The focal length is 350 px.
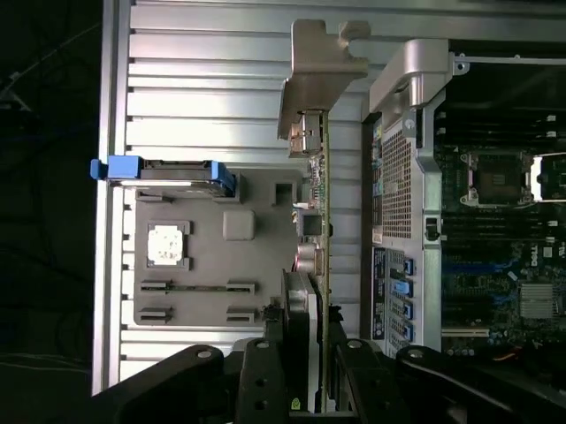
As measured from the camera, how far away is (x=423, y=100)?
306mm

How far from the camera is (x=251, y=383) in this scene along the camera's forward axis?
85mm

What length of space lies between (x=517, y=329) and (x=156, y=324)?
466mm

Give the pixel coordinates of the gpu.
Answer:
(322, 203)

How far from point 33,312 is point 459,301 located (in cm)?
146.7

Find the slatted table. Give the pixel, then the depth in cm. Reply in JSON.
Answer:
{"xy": [213, 87], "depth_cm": 47.0}

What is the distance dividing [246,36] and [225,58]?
4.2 centimetres

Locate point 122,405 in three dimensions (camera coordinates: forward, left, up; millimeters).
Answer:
(76, 35, -42)

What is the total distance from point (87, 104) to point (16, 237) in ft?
1.871

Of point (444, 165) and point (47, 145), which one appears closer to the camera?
point (444, 165)

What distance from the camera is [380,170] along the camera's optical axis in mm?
424

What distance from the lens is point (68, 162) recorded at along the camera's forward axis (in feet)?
4.295

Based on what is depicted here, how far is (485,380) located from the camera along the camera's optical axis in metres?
0.088

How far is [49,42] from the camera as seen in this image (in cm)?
132.3

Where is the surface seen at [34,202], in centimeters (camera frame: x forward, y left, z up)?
(130.7, 94.1, 5.2)

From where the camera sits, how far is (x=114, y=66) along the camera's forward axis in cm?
46.8

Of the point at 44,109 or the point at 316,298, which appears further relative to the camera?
the point at 44,109

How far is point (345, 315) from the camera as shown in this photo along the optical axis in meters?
0.467
